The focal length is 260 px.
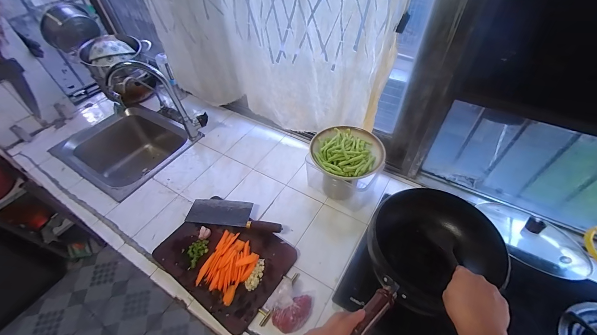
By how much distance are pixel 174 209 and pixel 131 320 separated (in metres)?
0.850

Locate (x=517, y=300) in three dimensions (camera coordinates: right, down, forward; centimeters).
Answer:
(47.8, 29.0, 56.8)

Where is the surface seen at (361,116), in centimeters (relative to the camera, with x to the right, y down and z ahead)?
(20.1, -16.3, 83.4)

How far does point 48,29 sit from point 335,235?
53.94 inches

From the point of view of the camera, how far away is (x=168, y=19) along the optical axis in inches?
36.97

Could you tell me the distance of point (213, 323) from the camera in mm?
636

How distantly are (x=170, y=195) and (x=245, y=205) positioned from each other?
0.281 meters

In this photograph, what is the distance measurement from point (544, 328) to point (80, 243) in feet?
6.135

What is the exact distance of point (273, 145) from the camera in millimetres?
1044

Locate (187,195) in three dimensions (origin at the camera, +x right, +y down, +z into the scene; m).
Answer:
(-0.377, 0.096, 0.883)

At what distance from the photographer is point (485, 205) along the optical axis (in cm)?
78.0

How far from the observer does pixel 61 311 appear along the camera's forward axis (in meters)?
1.297

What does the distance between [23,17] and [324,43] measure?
4.109 ft

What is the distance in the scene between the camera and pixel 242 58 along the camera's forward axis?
3.000ft

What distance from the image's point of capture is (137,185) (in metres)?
0.911

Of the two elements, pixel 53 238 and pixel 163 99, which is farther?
pixel 53 238

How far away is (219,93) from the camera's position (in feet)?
3.534

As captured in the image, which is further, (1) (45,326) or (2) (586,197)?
(1) (45,326)

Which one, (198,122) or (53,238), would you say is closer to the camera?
(198,122)

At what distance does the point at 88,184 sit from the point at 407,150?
1092 millimetres

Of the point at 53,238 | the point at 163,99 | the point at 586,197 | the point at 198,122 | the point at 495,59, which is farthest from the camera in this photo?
the point at 53,238

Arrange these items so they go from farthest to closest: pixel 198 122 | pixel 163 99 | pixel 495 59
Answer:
pixel 163 99 > pixel 198 122 > pixel 495 59

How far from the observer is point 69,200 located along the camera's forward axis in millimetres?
893
